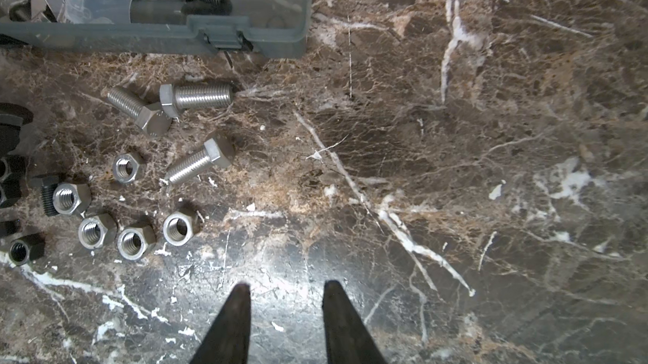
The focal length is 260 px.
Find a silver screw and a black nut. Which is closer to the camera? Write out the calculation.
Silver screw: pixel (217, 150), depth ~ 17.9 cm
Black nut: pixel (27, 248), depth ~ 21.1 cm
Depths: 17.9 < 21.1
Closer to the camera: silver screw
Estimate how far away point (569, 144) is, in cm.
17.3
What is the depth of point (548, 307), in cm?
17.3
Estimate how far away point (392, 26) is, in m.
0.19
